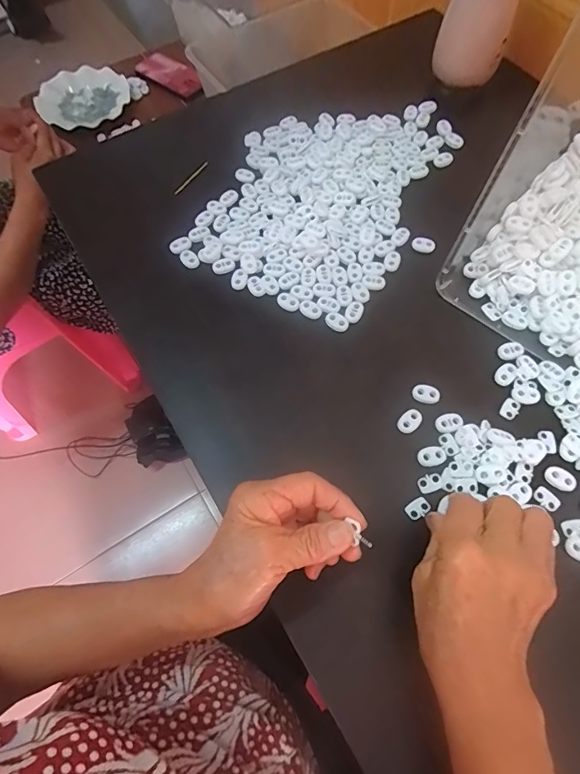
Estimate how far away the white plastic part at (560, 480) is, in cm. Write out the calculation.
Edge pixels: (544, 471), (575, 487)
Physical size ≈ 2.7 cm
Size in pixels = √((575 - 544)² + (487 - 471)²) = 35 px
Focal length ≈ 420 px
Distance from the camera = focal length · physical size / size in pixels = 420 · 2.7 / 35 = 32.4 cm
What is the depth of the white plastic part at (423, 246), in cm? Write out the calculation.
Edge pixels: (411, 245), (435, 245)
Physical size ≈ 2.5 cm
Size in pixels = 435 - 411 = 24 px
Distance from the camera = focal length · physical size / size in pixels = 420 · 2.5 / 24 = 43.8 cm
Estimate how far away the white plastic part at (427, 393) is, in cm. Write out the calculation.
Edge pixels: (411, 394), (440, 394)
Physical size ≈ 2.4 cm
Size in pixels = 440 - 411 = 29 px
Distance from the camera = focal length · physical size / size in pixels = 420 · 2.4 / 29 = 34.8 cm
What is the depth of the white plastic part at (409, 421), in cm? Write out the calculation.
Edge pixels: (399, 431), (419, 412)
Physical size ≈ 2.3 cm
Size in pixels = √((419 - 399)² + (431 - 412)²) = 28 px
Distance from the camera = focal length · physical size / size in pixels = 420 · 2.3 / 28 = 34.5 cm
